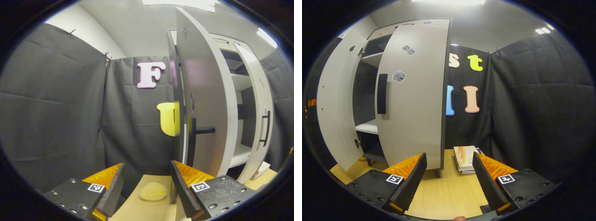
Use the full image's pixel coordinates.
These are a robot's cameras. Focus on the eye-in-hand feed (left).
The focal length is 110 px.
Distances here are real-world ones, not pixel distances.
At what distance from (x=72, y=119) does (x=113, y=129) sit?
419 mm

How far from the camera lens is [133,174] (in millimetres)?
875

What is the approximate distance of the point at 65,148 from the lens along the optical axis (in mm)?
492

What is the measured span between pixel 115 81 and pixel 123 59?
1.220ft

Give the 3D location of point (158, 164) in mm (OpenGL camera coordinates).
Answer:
(107, -598, -874)

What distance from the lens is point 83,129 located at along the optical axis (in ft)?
2.247

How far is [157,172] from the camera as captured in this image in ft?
2.834

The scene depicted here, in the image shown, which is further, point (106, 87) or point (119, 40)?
point (119, 40)

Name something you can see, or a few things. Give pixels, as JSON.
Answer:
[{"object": "table", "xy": [147, 213]}, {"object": "coaster", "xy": [152, 191]}]

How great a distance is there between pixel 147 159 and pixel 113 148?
0.349 metres

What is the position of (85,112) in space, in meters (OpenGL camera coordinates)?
(-0.506, -0.015, -0.742)

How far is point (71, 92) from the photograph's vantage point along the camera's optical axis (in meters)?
0.614

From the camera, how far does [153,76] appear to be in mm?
1030

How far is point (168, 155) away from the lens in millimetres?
876

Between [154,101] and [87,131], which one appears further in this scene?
[154,101]

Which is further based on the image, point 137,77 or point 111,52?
point 111,52

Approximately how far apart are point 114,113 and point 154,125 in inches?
16.23

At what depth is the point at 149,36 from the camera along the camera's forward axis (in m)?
1.981
